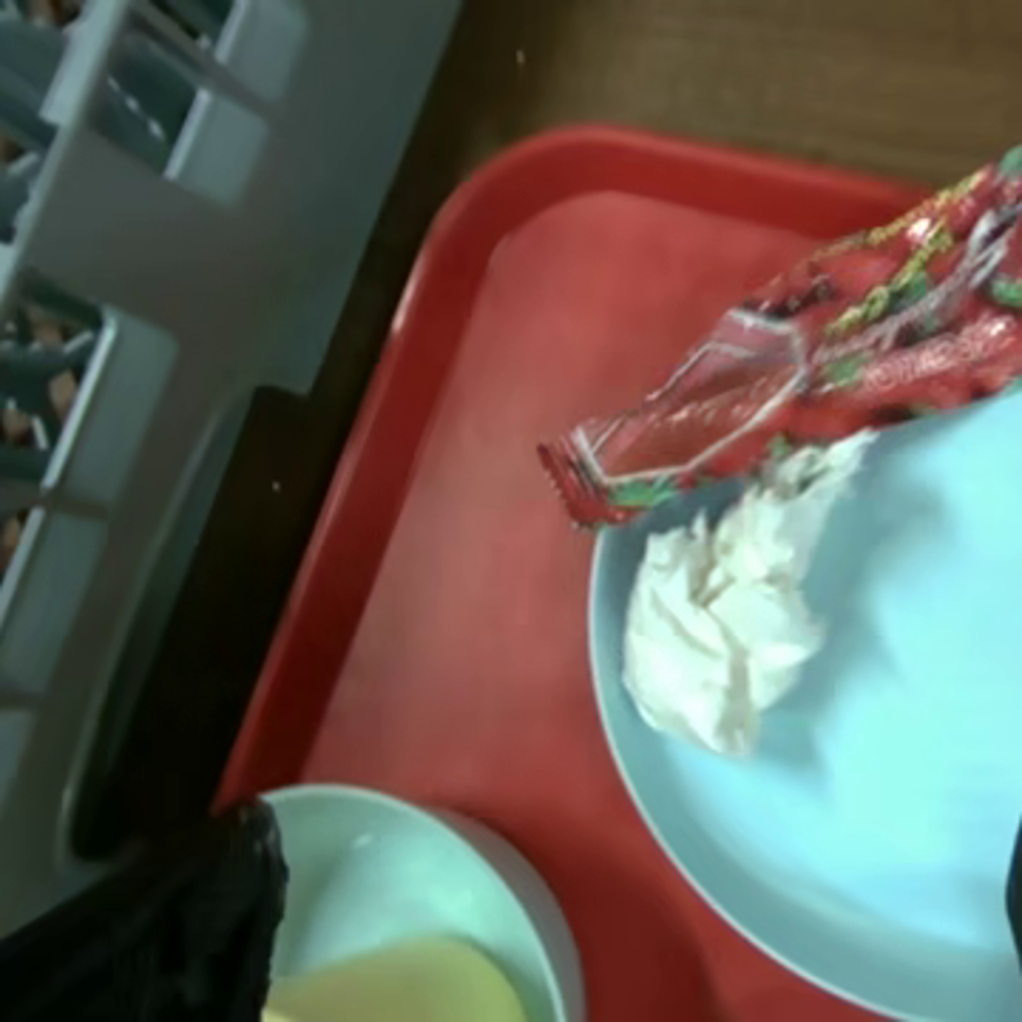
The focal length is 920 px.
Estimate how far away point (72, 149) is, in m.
0.202
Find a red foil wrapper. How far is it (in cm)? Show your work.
Position in the image: (915, 322)
Edge pixels: (772, 281), (850, 433)
Size in the image = √((850 - 772)² + (433 - 281)²) = 171 px
Physical size ≈ 4.1 cm
Distance from the camera = focal length × physical size / size in the image = 920 × 4.1 / 171 = 22.1 cm
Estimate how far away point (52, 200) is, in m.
0.202
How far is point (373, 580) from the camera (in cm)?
27.7
